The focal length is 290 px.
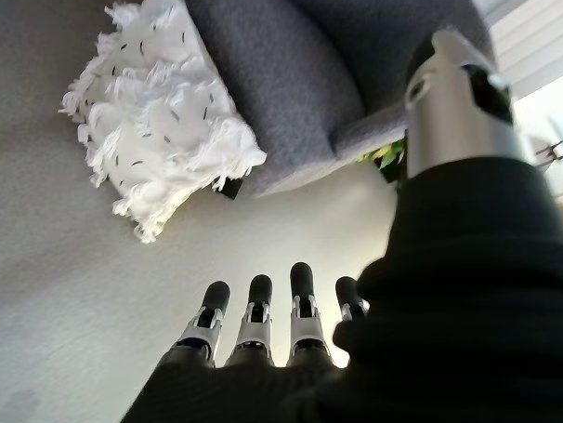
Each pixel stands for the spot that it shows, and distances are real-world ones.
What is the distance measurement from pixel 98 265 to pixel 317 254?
677mm

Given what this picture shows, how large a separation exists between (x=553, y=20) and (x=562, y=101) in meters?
0.39

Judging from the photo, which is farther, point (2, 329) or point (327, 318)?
point (327, 318)

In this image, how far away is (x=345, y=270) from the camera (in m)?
1.09

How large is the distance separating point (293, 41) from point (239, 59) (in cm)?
22.2

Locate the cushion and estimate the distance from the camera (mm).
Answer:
(157, 144), 523 mm

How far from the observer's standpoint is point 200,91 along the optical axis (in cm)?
51.1

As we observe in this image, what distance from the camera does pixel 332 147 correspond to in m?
0.67

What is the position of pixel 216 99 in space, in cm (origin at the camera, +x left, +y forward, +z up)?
(11.7, 51.9, 20.1)

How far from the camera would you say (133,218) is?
0.65 meters

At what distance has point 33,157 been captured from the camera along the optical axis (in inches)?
23.09

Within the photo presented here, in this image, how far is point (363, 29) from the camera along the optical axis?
2.936 feet

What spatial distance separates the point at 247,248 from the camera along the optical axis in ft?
2.76

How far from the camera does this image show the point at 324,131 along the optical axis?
67.0cm

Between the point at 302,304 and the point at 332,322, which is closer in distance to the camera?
the point at 302,304

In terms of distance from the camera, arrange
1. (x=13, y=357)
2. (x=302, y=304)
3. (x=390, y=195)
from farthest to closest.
(x=390, y=195) → (x=13, y=357) → (x=302, y=304)

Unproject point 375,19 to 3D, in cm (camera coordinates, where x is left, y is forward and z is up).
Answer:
(-28.0, 86.7, 57.3)

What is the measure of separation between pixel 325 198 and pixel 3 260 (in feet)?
3.27
